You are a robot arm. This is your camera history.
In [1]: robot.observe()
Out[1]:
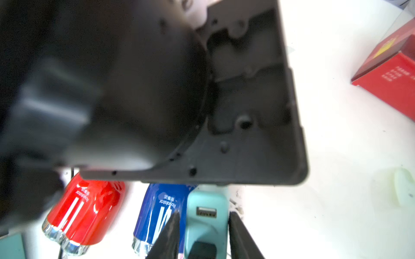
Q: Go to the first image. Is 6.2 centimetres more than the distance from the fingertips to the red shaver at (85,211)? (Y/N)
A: N.
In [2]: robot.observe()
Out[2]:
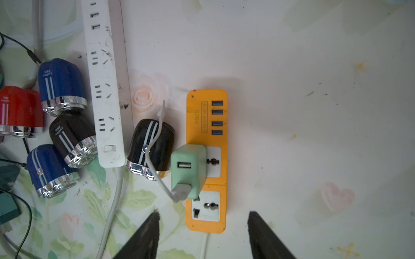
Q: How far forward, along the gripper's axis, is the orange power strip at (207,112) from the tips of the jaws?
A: Around 10.2 centimetres.
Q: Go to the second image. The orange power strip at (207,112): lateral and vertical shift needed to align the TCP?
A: 0.2 centimetres to the right, then 3.4 centimetres up.
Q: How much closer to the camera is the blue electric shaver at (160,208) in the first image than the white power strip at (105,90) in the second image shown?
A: 6.6 centimetres.
